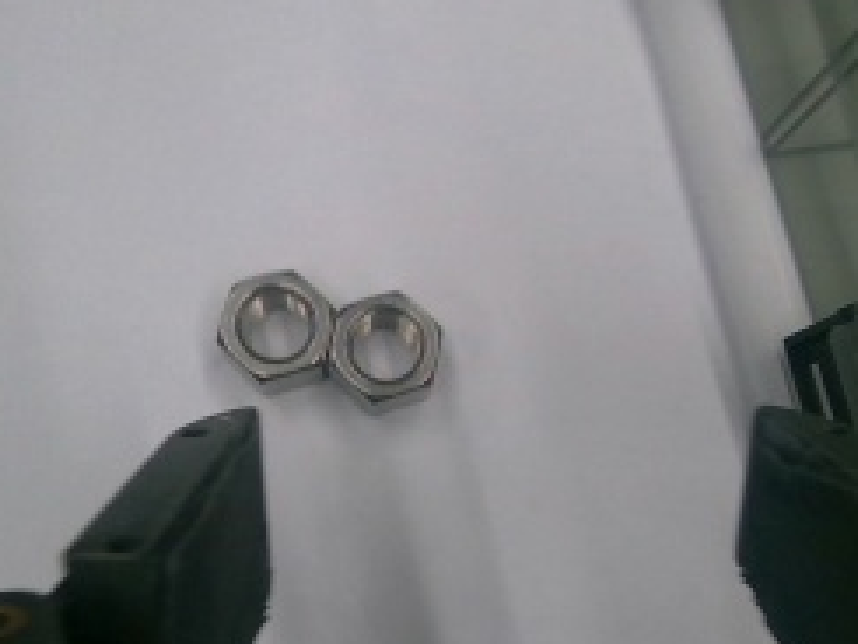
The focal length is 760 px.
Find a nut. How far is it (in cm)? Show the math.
Pixel: (274, 330)
Edge pixels: (237, 284), (322, 377)
Apparent span = √((322 − 237)² + (377 − 284)²) = 126 px
Real span ≈ 2.4 cm
Depth = focal length × real span / apparent span = 760 × 2.4 / 126 = 14.5 cm
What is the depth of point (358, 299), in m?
0.159
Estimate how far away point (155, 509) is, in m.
0.072
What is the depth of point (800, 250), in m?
0.168
